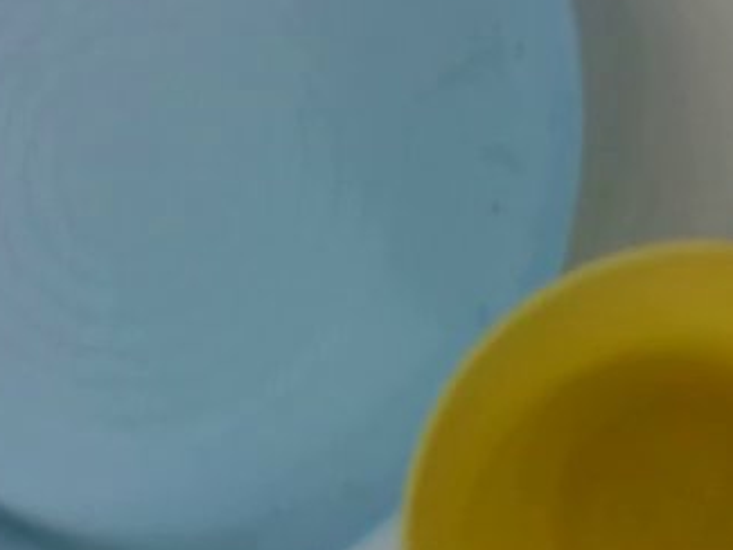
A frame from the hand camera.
- Say the depth of the plate near (129,203). Report lengths in mm.
- 294 mm.
- Say the depth of the surface at (23,506). Report lengths in mm.
- 291 mm.
- Say the depth of the cup near (704,476). Report lengths in mm.
- 262 mm.
- Say the depth of the surface at (709,280). Report lengths in mm.
- 210 mm.
- Say the depth of the surface at (675,64). Report lengths in mm.
- 275 mm.
- Say the depth of the surface at (517,483). Report lengths in mm.
- 256 mm.
- How long would a straight line from the cup near (704,476) to the plate near (129,203) be? Report lengths in mm.
- 132 mm.
- How far does the camera sit from the surface at (526,95)? Report lengths in mm.
- 278 mm.
